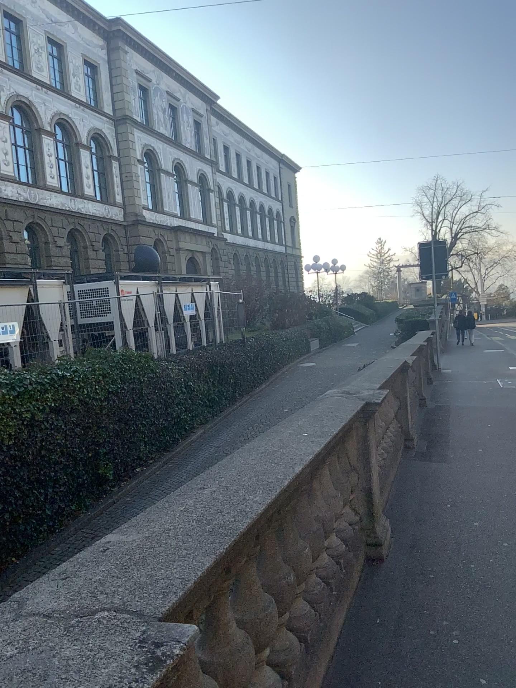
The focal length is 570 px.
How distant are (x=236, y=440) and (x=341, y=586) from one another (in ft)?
3.71

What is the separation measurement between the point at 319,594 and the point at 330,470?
626 mm

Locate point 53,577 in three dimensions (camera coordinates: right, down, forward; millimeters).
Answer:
(-415, 493, 1167)

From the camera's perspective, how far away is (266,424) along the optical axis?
2.95 m

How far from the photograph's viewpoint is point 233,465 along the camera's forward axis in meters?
2.04

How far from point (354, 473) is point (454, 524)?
1023mm

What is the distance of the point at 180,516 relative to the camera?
150 centimetres

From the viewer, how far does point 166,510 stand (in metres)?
1.54

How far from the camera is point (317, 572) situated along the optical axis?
108 inches

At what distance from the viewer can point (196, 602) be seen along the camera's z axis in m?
1.21

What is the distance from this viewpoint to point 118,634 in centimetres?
96

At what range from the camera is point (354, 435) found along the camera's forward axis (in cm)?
376

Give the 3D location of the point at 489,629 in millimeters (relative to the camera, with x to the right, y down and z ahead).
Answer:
(1159, 1459, 2852)

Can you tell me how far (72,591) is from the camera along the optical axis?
1091mm

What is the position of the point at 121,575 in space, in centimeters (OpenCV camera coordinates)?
(-28, 49, 117)
